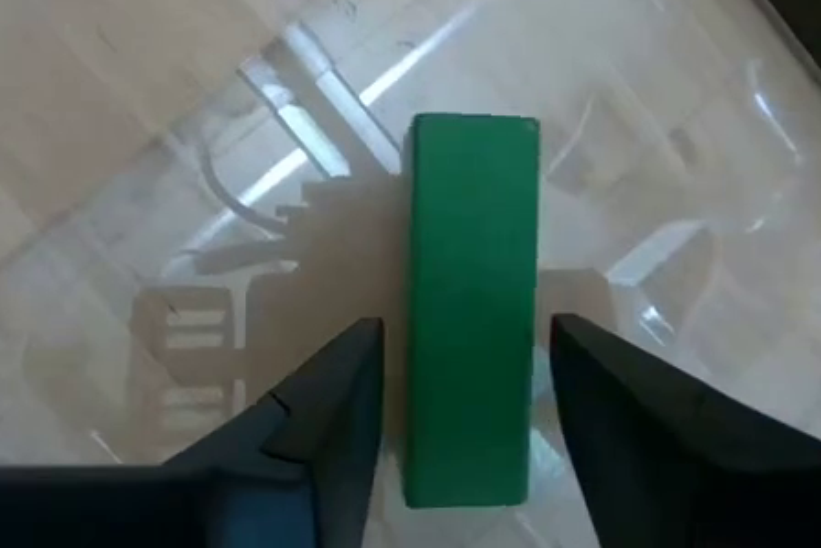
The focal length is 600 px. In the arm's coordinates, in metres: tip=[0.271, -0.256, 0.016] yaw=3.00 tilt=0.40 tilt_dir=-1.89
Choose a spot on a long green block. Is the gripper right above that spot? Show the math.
Long green block: pixel (471, 275)
Where the gripper would land: (465, 339)
Offset right in the image ~ 0.001 m
Offset up in the image ~ 0.011 m
Image right, in the arm's axes = (cos(yaw), sin(yaw)) = (cos(3.00), sin(3.00)) = (-0.990, 0.141)
Image up, in the arm's axes = (-sin(yaw), cos(yaw)) = (-0.141, -0.990)
Move = offset right * image right + offset up * image up = 0.001 * (-0.990, 0.141) + 0.011 * (-0.141, -0.990) = (-0.003, -0.011) m
Goal = tip + move = (0.271, -0.256) + (-0.003, -0.011) = (0.268, -0.267) m
Length of the move = sqrt((-0.003)**2 + (-0.011)**2) = 0.011 m
Lined up (within 0.02 m)? 0.011 < 0.02, so yes
